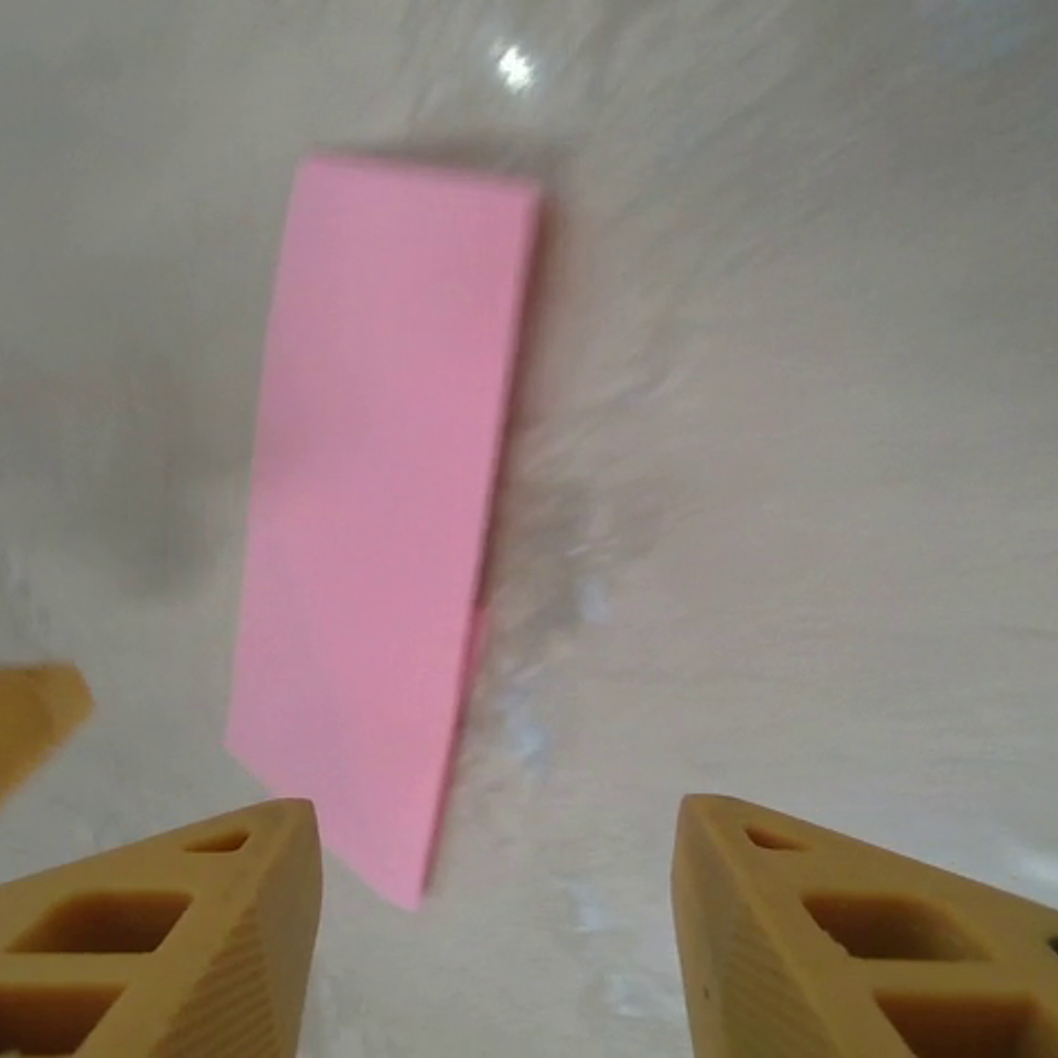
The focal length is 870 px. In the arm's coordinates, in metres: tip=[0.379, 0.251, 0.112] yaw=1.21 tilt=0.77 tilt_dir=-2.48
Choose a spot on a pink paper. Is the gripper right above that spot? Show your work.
Pink paper: at (402, 270)
Spot straight below the gripper: (823, 658)
Gap right in the picture ~ -0.111 m
Gap up in the picture ~ 0.087 m
Picture right, in the arm's axes = (cos(yaw), sin(yaw)) = (cos(1.21), sin(1.21)) = (0.353, 0.936)
Picture up, in the arm's axes = (-sin(yaw), cos(yaw)) = (-0.936, 0.353)
Move = gap right * picture right + gap up * picture up = -0.111 * (0.353, 0.936) + 0.087 * (-0.936, 0.353) = (-0.121, -0.073) m
New position = tip + move = (0.379, 0.251) + (-0.121, -0.073) = (0.258, 0.178) m
Length of the move = sqrt((-0.121)**2 + (-0.073)**2) = 0.141 m
Lined up (within 0.02 m)? 0.141 >= 0.02, so no
